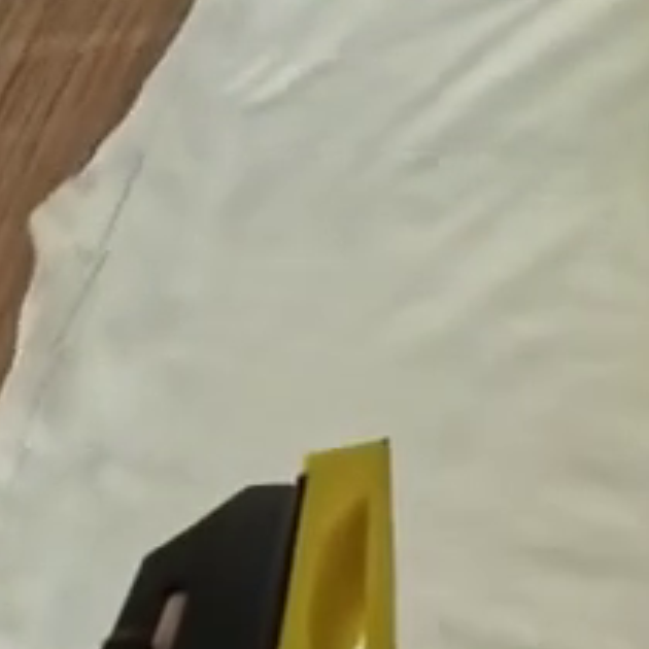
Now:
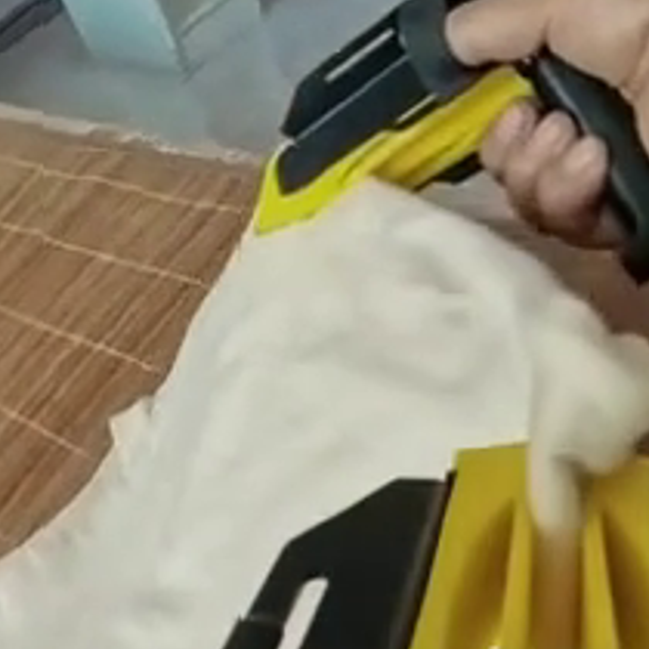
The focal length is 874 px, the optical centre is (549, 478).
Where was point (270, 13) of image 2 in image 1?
out of view
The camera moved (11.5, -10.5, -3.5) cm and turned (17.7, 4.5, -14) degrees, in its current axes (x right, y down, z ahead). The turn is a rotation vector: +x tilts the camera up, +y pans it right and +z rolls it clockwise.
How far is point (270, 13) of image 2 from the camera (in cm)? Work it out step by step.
Same point in image 1: out of view, so can't triangulate
Depth ~ 269.3 cm
